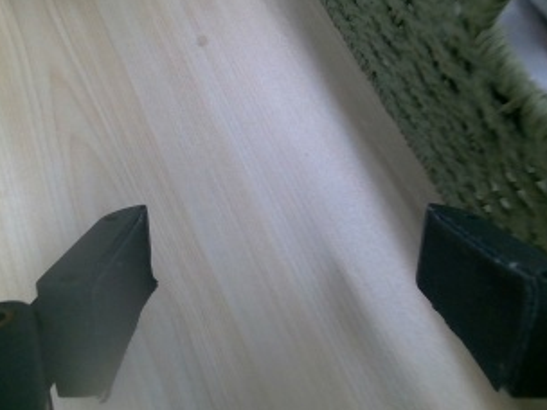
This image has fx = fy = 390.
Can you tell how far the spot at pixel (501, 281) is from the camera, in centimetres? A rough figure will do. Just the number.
7
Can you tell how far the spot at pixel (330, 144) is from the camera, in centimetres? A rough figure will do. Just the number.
18
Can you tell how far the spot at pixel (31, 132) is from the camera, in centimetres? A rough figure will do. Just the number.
19
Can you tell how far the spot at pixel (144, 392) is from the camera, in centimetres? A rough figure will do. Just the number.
16
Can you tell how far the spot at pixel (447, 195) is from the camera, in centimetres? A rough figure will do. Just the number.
17
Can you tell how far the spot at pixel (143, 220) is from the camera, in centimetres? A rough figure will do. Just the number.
9
